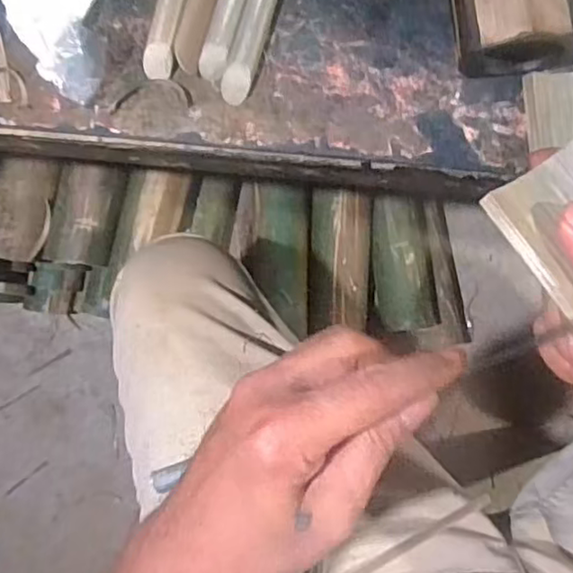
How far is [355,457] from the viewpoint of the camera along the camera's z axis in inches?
10.42

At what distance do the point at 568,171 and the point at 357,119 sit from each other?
0.526 feet

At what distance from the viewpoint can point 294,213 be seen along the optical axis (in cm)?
78.1

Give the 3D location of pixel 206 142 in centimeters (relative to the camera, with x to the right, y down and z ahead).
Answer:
(-5.0, -9.7, 41.1)

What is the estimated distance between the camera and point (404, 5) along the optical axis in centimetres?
39.5

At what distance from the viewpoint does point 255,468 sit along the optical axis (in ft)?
0.814

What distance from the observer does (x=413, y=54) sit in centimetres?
39.0

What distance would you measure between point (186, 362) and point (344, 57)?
24.9 cm

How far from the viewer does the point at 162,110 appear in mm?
411

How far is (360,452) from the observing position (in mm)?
265

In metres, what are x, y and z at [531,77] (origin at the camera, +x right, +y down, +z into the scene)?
(0.148, -0.127, 0.361)

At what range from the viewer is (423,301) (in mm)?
807

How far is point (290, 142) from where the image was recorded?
39.8 cm

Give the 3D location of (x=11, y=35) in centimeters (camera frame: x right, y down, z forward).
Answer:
(-18.2, -17.1, 42.3)
